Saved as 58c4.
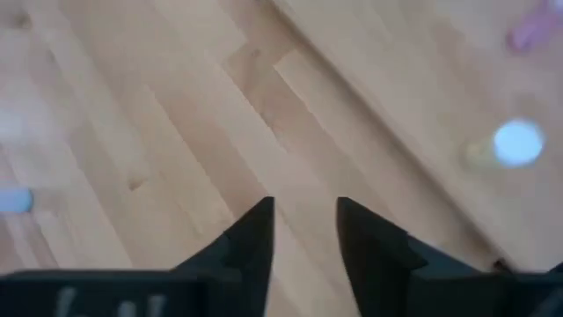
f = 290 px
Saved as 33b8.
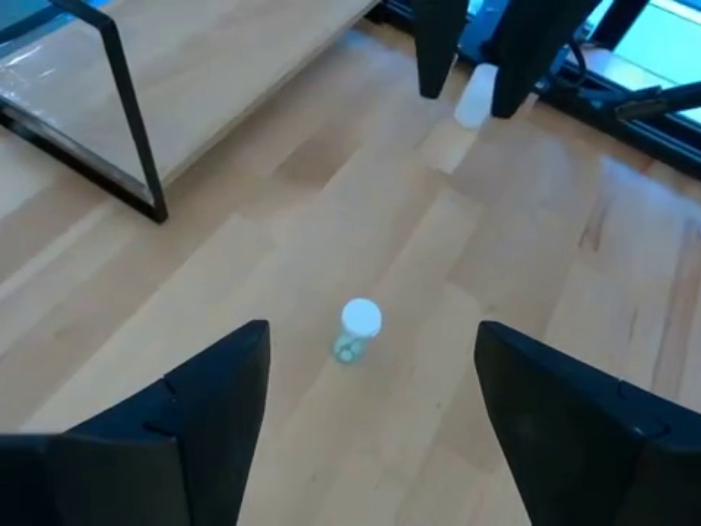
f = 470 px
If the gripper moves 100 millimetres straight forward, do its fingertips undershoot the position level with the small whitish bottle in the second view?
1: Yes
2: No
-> 1
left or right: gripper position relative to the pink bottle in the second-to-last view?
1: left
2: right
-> 1
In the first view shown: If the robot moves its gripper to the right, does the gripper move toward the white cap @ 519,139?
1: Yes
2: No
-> 1
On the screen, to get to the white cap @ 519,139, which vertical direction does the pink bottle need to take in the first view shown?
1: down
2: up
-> 1
